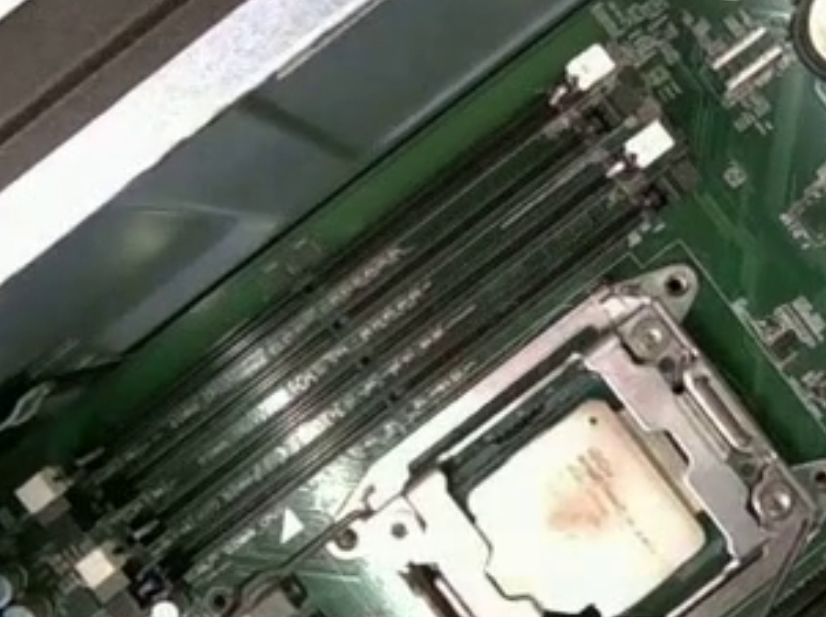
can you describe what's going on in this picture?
it's a close-up of the inside of a computer, showing a green circuit board. a silvery processor sits in a metal frame at the lower right, with long dark memory slots running diagonally beside it. a grey panel and a bright white strip cross the upper left.
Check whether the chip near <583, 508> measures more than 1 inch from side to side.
yep
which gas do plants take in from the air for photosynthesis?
carbon dioxide
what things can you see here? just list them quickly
a green circuit board, a processor in a metal frame, long dark memory slots, white end clips, small electronic parts and a grey panel.
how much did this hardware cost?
can't tell from the photo
